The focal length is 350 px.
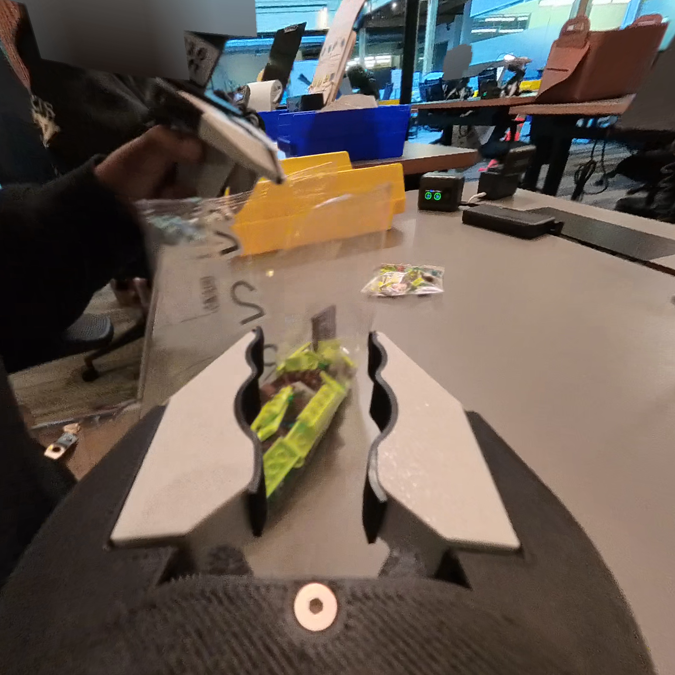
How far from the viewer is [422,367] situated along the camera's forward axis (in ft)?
1.000

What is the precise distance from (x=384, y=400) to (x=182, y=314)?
16.8cm

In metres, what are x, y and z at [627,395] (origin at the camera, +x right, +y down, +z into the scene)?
(0.212, 0.045, 0.269)

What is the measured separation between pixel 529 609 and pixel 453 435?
0.121ft

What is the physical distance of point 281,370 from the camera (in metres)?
0.230

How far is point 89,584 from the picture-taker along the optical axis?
0.165 feet

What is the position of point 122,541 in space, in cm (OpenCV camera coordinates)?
(-3.8, 3.6, 5.7)

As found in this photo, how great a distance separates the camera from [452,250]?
53.6 cm

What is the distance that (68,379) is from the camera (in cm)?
142.7

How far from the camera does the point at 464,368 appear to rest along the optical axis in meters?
0.302

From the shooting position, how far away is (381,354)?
0.119m

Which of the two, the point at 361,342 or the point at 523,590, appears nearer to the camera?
the point at 523,590

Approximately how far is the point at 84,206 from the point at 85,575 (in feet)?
1.074

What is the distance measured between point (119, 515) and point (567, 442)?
0.258m

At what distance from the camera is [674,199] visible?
159.7 centimetres

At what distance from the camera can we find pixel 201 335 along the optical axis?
0.744 ft

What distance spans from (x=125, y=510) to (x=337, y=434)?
189 millimetres

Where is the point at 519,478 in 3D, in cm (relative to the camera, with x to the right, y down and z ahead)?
(3.8, 3.0, 7.4)

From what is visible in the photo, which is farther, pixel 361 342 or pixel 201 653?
pixel 361 342

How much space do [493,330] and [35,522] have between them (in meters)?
0.379
